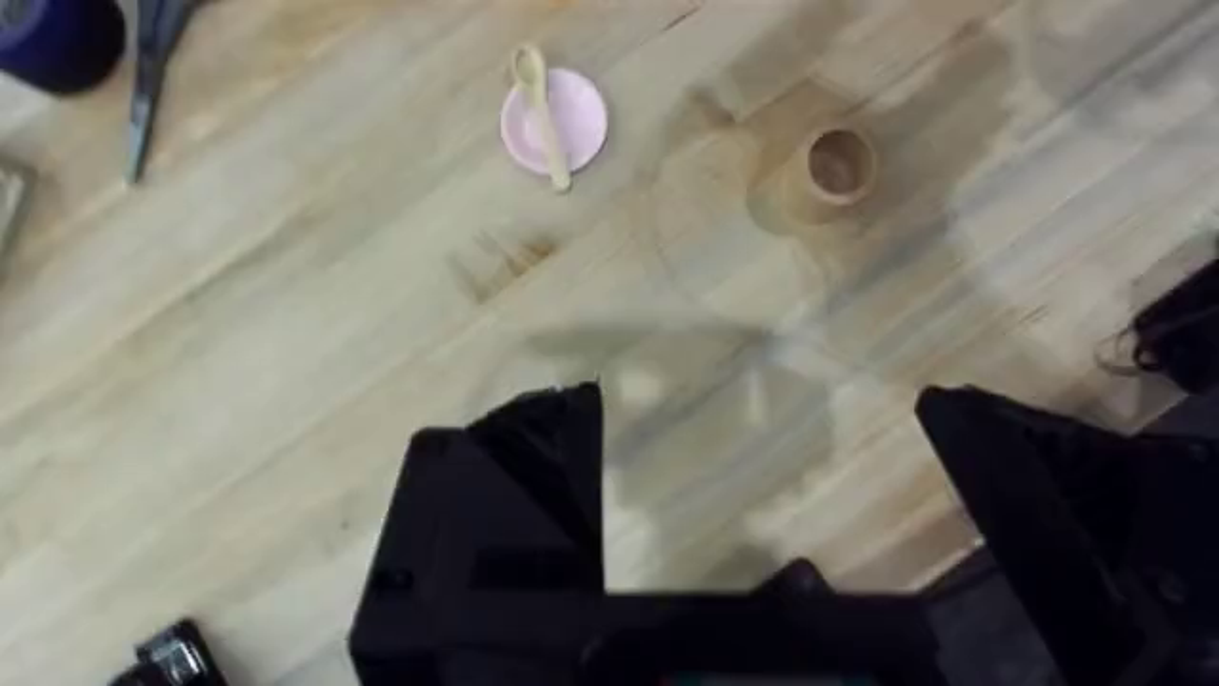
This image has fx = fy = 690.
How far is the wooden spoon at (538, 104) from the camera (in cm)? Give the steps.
True size ≈ 11.6 cm
Endpoints: (522, 45), (564, 192)
Apparent size = √((564 - 522)² + (192 - 45)²) = 153 px
Distance = focal length × true size / apparent size = 690 × 11.6 / 153 = 52.3 cm
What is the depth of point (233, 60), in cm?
53.1
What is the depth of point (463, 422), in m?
0.52
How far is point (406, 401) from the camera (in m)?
0.52
